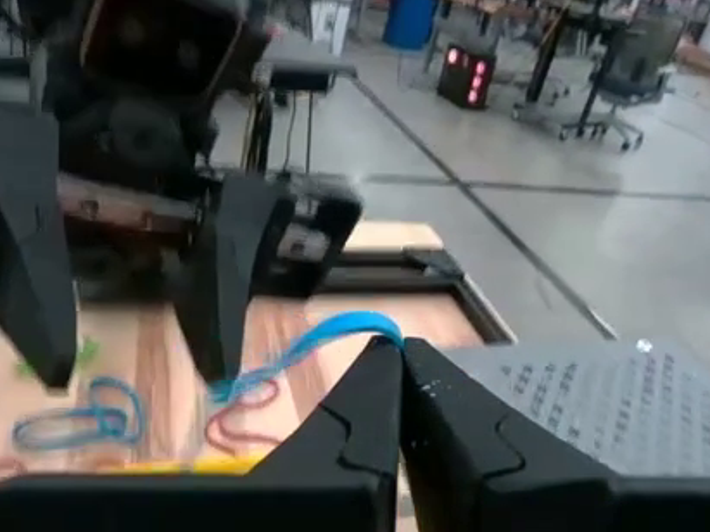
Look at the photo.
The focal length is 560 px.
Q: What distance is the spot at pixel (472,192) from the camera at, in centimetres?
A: 335.4
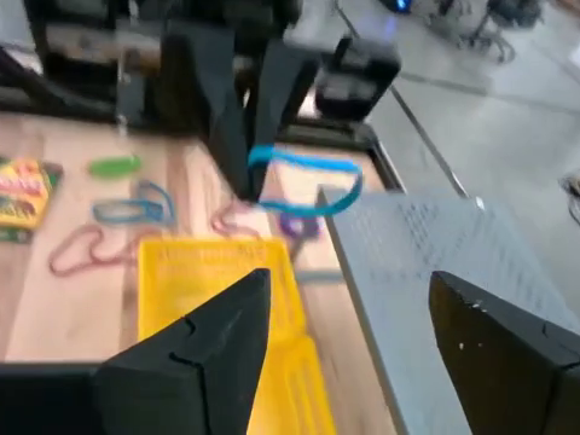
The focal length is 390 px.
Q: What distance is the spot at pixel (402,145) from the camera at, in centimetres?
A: 256.8
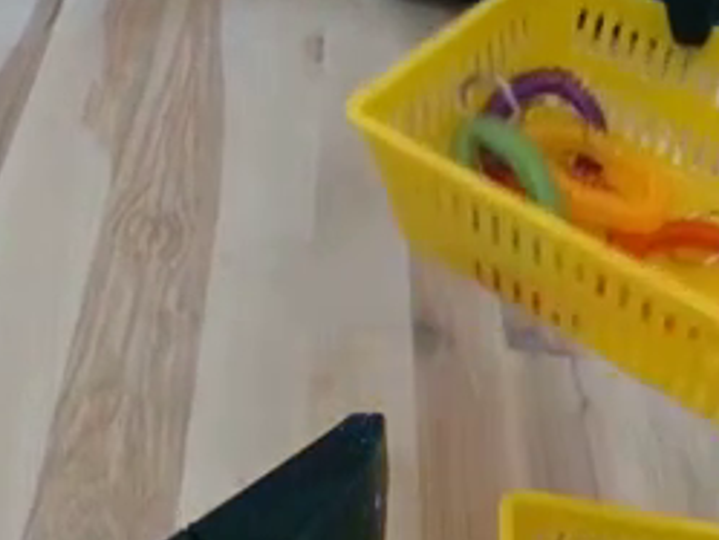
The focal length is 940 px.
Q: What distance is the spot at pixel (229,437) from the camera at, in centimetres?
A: 35.4
